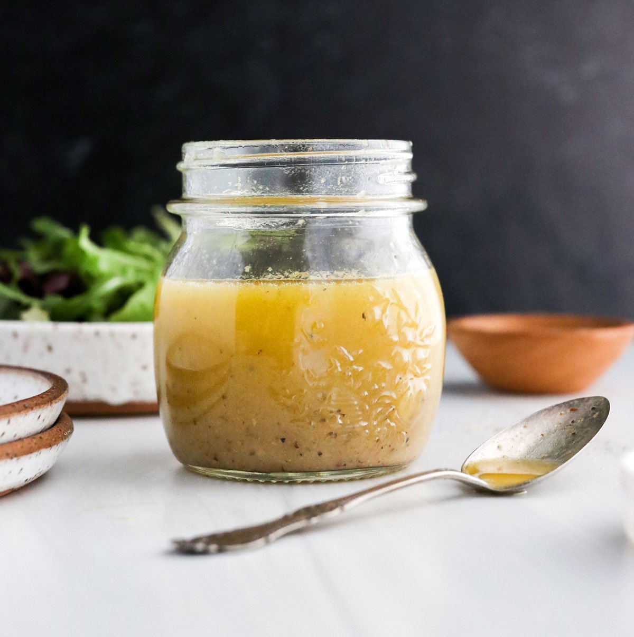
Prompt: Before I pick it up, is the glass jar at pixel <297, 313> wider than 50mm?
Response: yes

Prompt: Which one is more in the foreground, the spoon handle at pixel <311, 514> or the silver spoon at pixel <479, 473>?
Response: spoon handle

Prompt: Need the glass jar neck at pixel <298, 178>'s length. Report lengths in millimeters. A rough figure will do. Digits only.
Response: 71

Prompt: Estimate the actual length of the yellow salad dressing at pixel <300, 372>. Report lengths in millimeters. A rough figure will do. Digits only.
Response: 86

